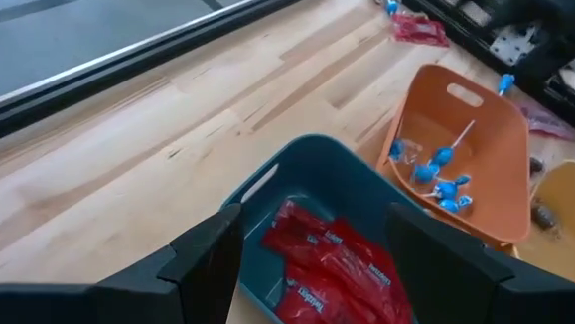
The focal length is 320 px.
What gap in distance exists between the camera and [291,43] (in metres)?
0.464

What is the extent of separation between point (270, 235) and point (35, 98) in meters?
0.261

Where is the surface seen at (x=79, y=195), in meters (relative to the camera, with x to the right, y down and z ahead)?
(-0.183, 0.030, 0.284)

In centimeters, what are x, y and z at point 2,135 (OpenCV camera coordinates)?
(-25.9, -2.4, 29.1)

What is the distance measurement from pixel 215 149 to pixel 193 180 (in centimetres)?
4.3

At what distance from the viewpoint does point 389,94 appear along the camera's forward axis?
0.461 meters

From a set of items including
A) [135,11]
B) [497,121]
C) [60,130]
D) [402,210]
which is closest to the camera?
[402,210]

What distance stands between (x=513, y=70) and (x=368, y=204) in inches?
17.91

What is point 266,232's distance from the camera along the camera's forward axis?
303 millimetres

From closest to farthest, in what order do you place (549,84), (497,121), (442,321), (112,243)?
(442,321), (112,243), (497,121), (549,84)

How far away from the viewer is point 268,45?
44.9 centimetres

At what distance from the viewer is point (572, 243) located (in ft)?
1.281

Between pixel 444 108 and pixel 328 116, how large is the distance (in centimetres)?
15.9

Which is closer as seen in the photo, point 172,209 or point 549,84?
point 172,209

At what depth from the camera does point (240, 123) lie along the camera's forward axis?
368 millimetres

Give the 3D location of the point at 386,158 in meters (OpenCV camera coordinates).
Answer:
(0.099, -0.003, 0.319)

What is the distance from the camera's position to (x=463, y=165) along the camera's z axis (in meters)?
0.416

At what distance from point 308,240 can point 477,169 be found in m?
0.255

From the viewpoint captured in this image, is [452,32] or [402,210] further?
[452,32]

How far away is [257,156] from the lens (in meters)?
0.352

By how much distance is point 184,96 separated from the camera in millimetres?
368

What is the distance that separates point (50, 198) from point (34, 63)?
1455 millimetres

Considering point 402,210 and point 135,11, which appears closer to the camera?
point 402,210
